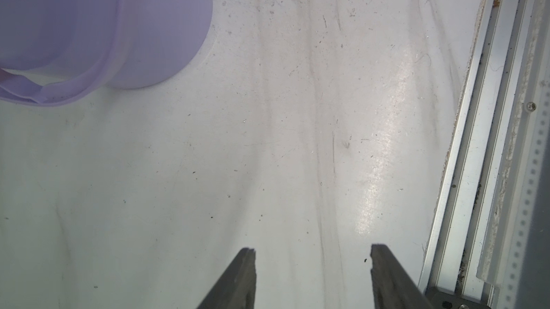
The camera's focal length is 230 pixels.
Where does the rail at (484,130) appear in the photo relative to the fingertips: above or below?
In the photo, the rail at (484,130) is above the fingertips.

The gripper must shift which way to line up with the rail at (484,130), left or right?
Right for the rail at (484,130).

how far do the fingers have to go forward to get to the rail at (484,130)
17 cm in the pointing direction.

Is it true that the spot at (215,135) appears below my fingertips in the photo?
No.

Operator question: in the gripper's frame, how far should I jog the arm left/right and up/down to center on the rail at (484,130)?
Go 21 cm to the right and 4 cm down.

